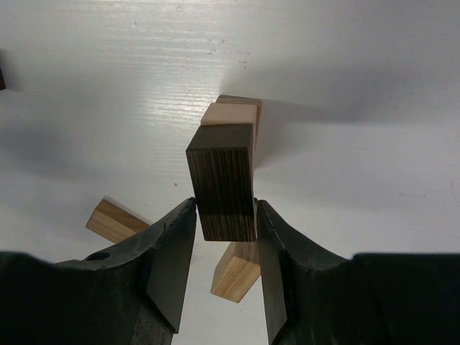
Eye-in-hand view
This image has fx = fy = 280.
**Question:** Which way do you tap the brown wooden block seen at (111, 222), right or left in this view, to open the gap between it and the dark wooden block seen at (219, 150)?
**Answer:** Left

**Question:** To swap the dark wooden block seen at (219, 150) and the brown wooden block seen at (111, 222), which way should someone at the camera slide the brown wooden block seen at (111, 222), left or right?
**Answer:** Right

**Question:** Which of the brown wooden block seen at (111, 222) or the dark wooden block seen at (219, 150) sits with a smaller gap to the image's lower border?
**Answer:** The brown wooden block

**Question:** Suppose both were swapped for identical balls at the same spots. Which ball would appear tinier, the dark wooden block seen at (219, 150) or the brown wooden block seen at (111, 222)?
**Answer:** The brown wooden block

